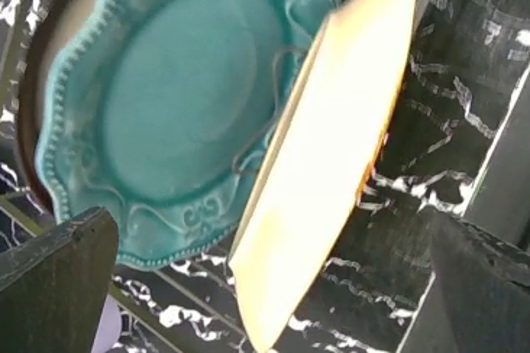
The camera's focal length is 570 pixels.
<question>What is the projected distance from the fingertips to the teal plate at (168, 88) along the approach direction? Answer in a sentence.</question>
<answer>That'd be 13.1 cm.</answer>
<question>Which way is the teal plate from the fingertips, left or right, and how far? Tell me briefly.</question>
<answer>From here, 5.8 cm left.</answer>
